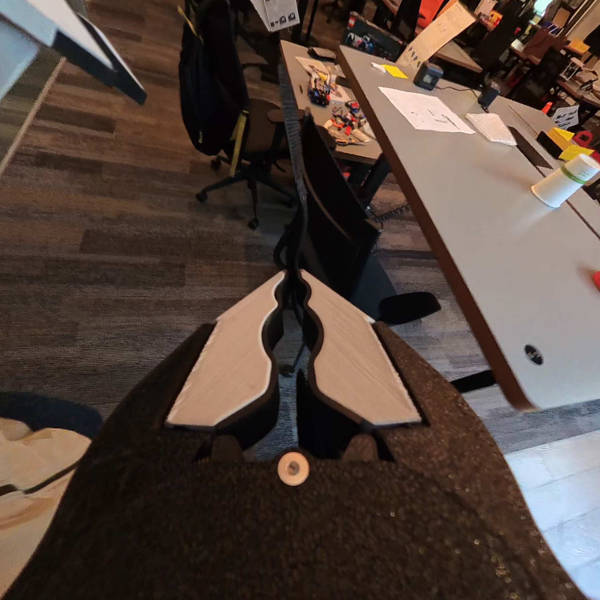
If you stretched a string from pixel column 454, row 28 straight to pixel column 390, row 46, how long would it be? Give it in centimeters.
Estimated: 47.8 cm.
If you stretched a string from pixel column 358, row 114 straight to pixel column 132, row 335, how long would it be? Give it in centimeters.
Estimated: 171.4 cm.
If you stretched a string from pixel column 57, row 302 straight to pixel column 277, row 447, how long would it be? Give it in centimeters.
Estimated: 118.5 cm.
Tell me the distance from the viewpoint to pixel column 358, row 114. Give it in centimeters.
Somewhere near 156.1 cm.
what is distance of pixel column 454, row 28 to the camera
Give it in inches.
Estimated at 51.6 in.
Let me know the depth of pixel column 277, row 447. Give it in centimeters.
Roughly 115.9 cm from the viewpoint.
